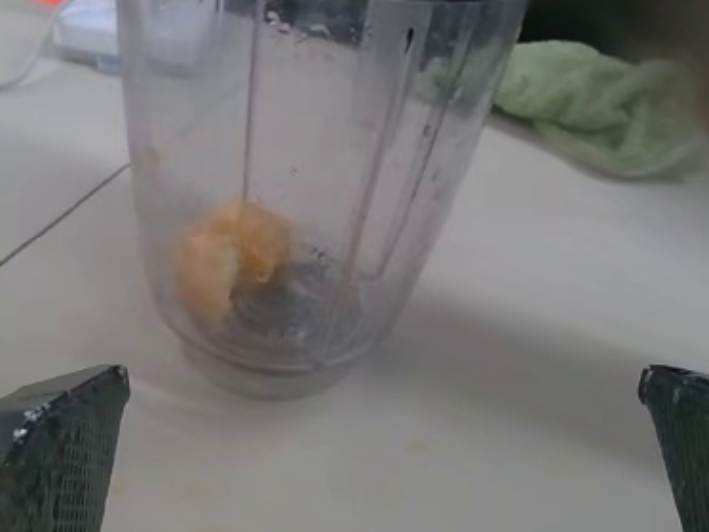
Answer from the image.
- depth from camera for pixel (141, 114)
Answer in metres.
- 0.243 metres.
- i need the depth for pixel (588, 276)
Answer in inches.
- 16.4 inches.
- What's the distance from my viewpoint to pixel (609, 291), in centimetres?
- 40.7 centimetres.
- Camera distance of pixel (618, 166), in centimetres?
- 52.8 centimetres.
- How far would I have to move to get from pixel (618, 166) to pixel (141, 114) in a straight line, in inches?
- 14.9 inches.
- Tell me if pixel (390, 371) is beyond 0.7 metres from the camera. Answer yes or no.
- No.
